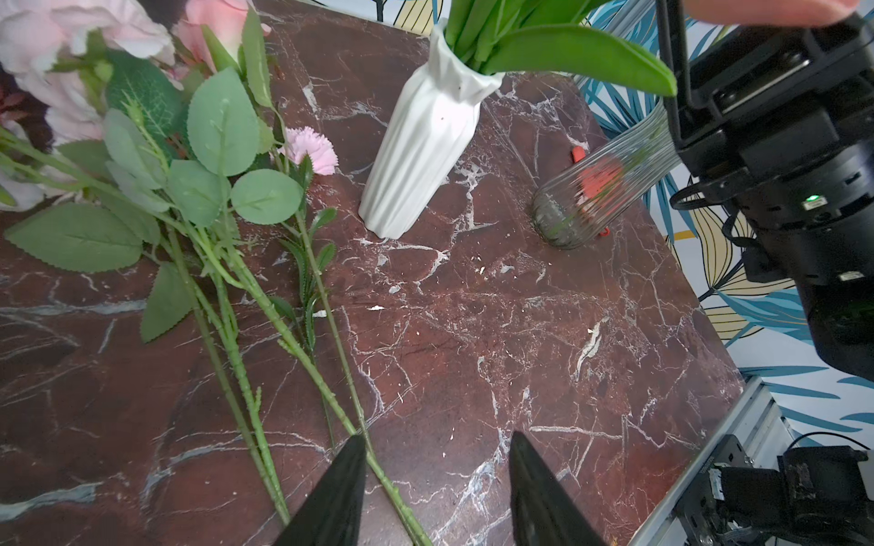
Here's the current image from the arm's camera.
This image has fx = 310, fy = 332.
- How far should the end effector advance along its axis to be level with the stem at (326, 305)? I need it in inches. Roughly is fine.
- About 6 inches along the axis.
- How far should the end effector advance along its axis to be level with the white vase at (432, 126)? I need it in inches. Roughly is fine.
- About 7 inches along the axis.
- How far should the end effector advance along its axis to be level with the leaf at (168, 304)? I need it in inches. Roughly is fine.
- About 5 inches along the axis.
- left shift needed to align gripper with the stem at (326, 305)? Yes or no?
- Yes
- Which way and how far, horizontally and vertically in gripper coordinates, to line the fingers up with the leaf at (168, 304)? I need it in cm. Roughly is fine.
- Go 19 centimetres to the left and 3 centimetres down.
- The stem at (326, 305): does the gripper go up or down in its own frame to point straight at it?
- For pointing at the stem at (326, 305), the required vertical shift in gripper coordinates is down.
